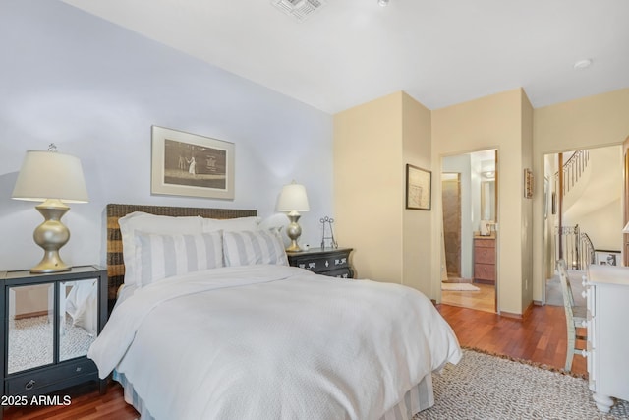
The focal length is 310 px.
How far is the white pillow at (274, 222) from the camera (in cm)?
362.7
